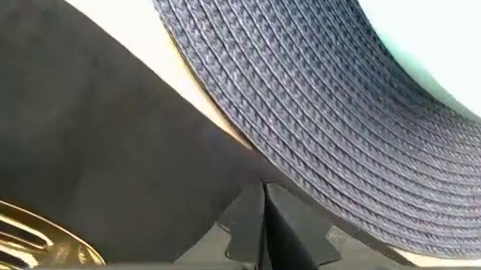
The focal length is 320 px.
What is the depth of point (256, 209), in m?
0.08
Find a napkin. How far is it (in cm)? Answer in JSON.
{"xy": [33, 147], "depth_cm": 8.5}
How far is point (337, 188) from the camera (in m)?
0.13
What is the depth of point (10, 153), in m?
0.08
